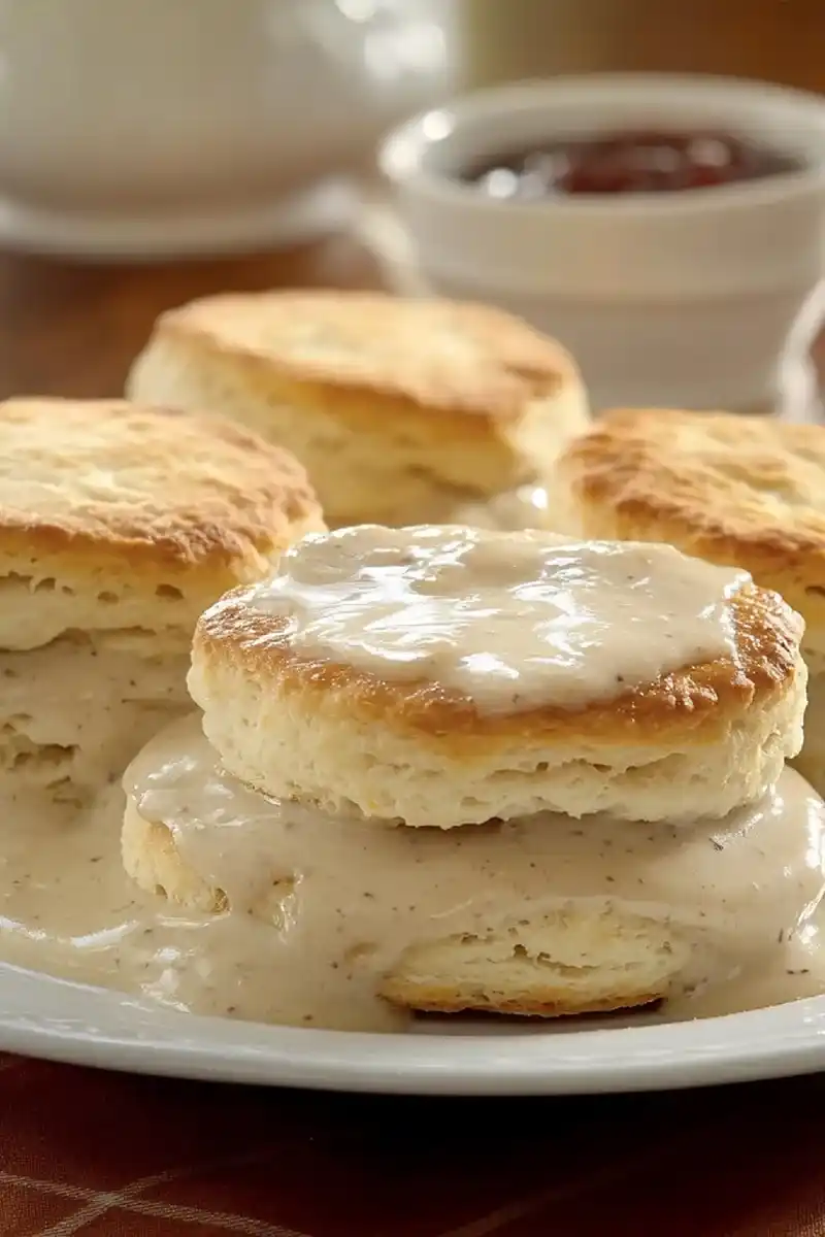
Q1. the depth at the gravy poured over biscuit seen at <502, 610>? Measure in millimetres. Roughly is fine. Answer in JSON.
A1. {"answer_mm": 314}

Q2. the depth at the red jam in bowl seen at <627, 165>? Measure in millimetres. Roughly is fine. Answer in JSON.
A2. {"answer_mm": 543}

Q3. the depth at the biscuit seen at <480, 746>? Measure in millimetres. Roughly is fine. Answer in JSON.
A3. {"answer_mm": 292}

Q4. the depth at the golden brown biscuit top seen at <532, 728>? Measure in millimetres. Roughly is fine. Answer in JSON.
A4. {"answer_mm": 293}

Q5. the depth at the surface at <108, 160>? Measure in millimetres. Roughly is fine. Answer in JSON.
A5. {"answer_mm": 637}

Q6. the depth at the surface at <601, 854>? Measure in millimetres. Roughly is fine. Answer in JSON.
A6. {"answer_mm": 303}

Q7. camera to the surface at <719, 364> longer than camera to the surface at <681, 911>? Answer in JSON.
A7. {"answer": true}

